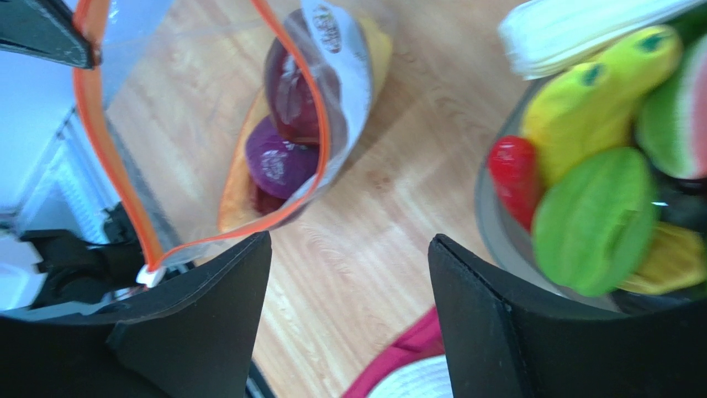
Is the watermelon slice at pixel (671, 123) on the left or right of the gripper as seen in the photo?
right
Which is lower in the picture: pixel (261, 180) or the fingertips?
the fingertips
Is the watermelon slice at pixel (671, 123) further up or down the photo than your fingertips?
up
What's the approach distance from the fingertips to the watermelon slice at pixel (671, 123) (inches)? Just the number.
2.4
